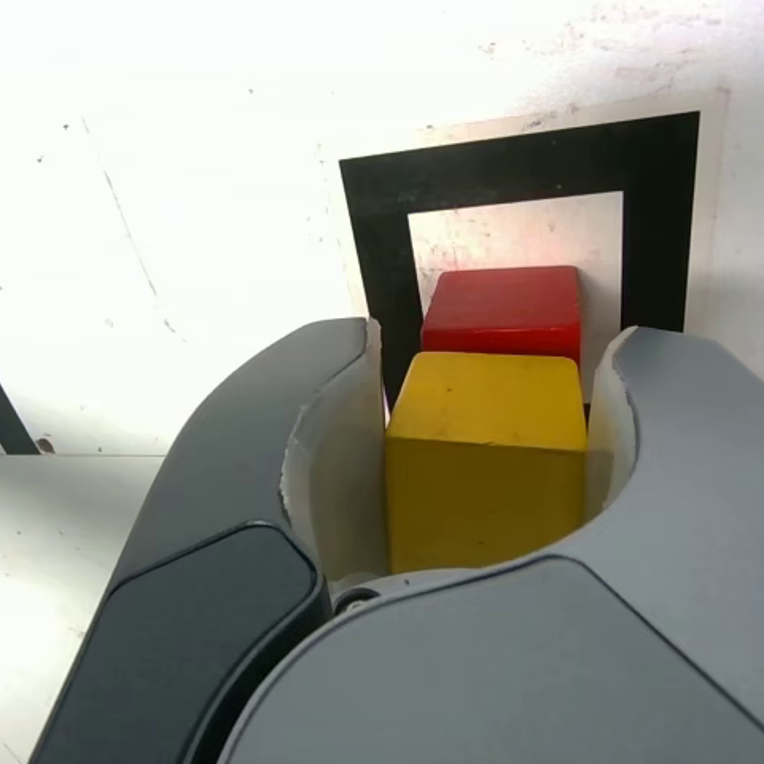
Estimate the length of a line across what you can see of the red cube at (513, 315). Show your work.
Actual size ≈ 3.9 cm
Edges: (427, 315), (580, 315)
Apparent size = 580 - 427 = 153 px
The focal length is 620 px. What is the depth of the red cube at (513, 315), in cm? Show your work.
Distance = focal length * actual size / apparent size = 620 * 3.9 / 153 = 15.8 cm
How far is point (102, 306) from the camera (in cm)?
23.1
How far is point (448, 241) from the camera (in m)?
0.19
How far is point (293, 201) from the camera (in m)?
0.19
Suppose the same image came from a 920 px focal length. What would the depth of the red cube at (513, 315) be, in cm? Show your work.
Distance = focal length * actual size / apparent size = 920 * 3.9 / 153 = 23.5 cm
